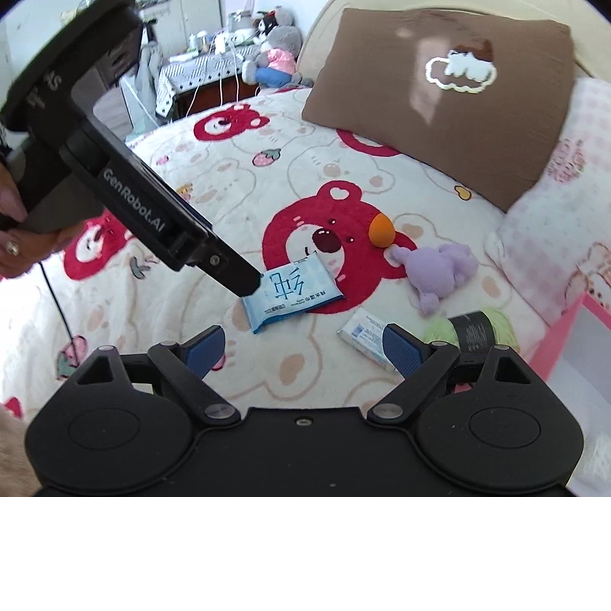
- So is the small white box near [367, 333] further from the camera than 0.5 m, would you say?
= Nope.
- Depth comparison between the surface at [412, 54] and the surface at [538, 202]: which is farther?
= surface at [412, 54]
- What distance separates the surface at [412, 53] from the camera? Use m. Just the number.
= 0.41
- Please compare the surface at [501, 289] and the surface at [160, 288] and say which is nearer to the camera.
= surface at [501, 289]
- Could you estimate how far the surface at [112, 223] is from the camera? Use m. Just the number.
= 0.50
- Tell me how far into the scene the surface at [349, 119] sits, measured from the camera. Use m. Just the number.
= 0.60
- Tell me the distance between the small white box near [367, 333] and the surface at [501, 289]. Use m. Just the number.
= 0.21
